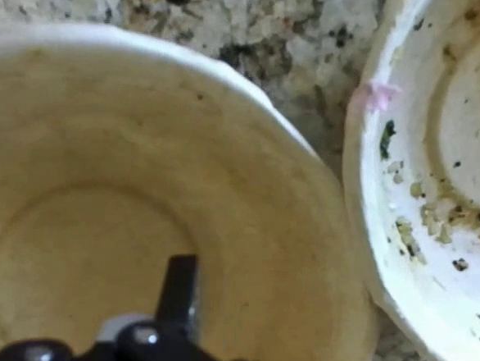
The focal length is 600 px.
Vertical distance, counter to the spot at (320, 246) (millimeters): 30
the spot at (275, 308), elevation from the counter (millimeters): 22
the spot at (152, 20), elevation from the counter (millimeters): 0
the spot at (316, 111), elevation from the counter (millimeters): 0
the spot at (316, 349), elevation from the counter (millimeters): 44
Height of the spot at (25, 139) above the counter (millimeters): 22
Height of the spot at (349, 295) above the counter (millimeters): 46
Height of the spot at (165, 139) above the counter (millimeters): 18
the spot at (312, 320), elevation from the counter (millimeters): 36
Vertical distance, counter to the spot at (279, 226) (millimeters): 15
